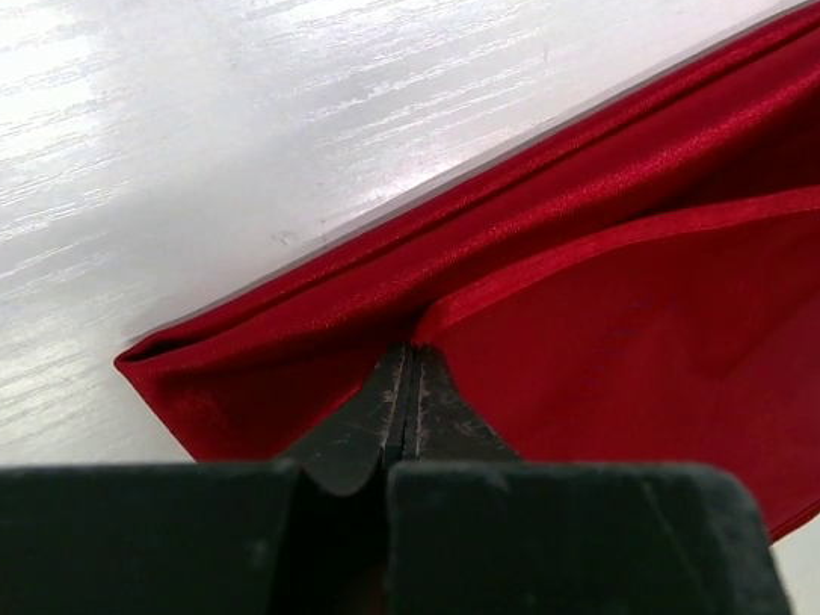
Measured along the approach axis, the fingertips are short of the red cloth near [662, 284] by 31 mm.
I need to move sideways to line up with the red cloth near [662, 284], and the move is 73 mm to the right.
